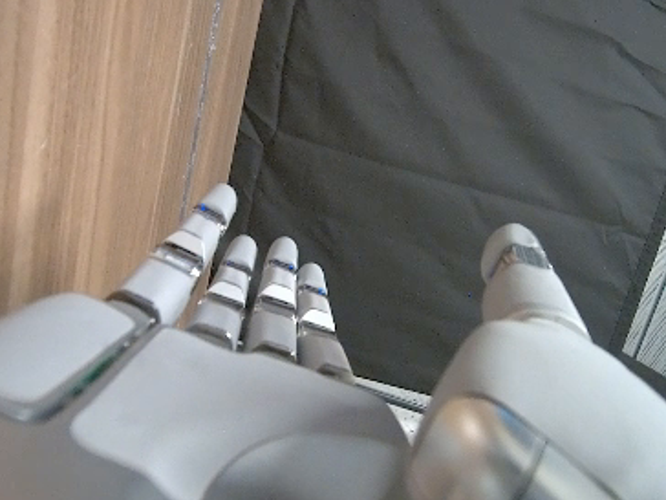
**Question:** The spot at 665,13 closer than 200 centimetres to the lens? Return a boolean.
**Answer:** true

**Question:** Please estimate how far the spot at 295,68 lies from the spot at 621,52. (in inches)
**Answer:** 23.0 inches

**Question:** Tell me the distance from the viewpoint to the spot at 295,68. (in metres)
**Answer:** 0.670 metres

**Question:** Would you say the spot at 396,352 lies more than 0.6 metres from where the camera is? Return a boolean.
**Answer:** true

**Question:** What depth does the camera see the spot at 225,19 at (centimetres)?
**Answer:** 44.0 centimetres

